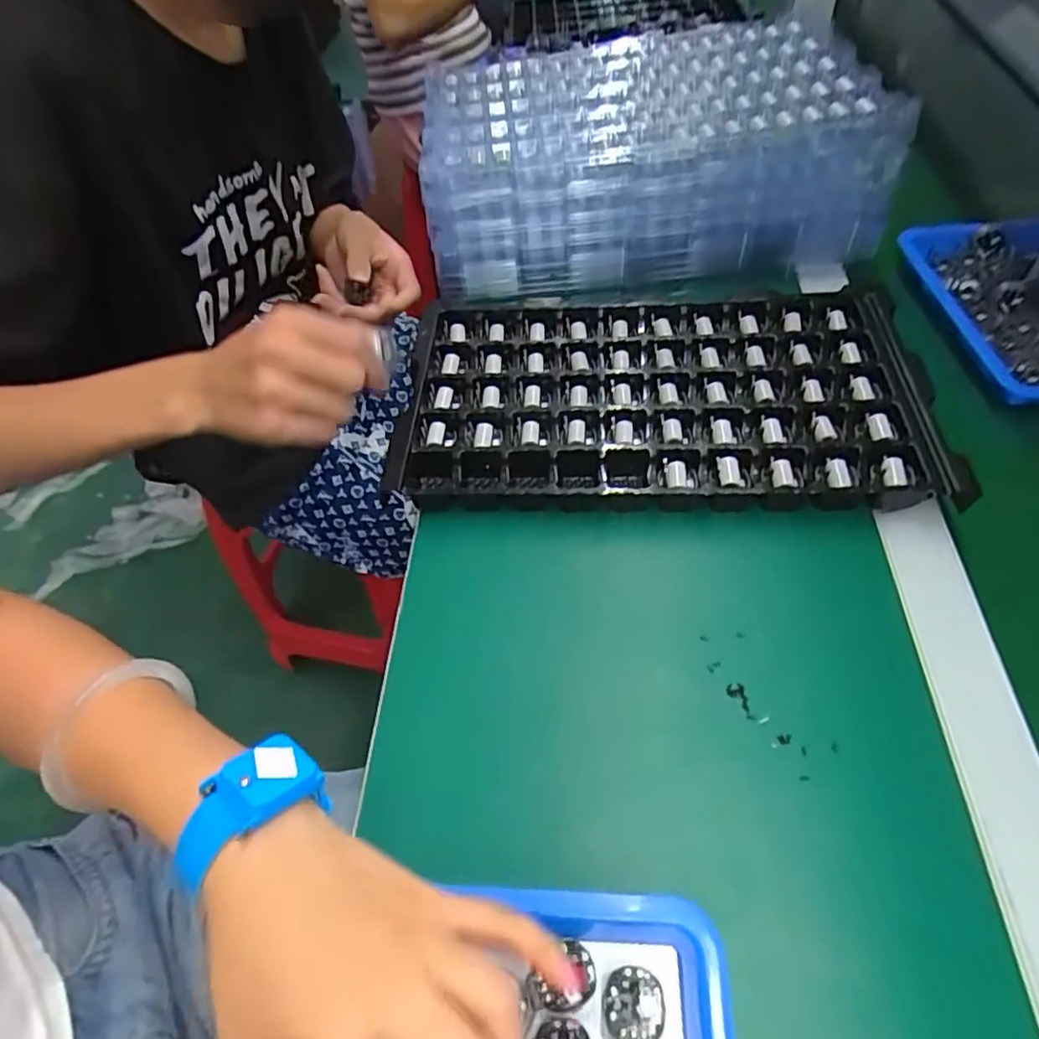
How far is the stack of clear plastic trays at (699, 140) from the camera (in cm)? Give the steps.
Endpoints: (420, 178), (919, 118)
Real size ≈ 44.8 cm
Size in pixels = sqrt((919 - 420)^2 + (178 - 118)^2) = 503 px
Focal length ≈ 650 px
Distance = focal length * real size / size in pixels = 650 * 44.8 / 503 = 57.9 cm
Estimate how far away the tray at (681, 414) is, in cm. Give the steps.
Endpoints: (384, 470), (971, 470)
Real size ≈ 42.8 cm
Size in pixels = 971 - 384 = 587 px
Distance = focal length * real size / size in pixels = 650 * 42.8 / 587 = 47.4 cm
